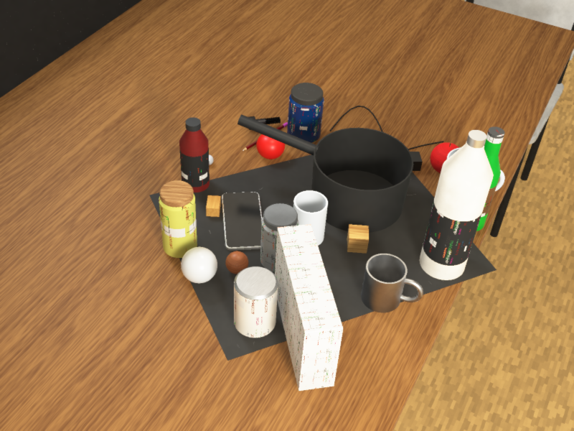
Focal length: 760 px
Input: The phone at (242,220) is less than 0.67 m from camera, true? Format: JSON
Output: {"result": false}
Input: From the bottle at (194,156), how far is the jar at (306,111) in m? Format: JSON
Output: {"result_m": 0.29}
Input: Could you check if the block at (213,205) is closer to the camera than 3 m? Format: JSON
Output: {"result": true}
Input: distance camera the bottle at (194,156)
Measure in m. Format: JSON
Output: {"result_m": 1.52}
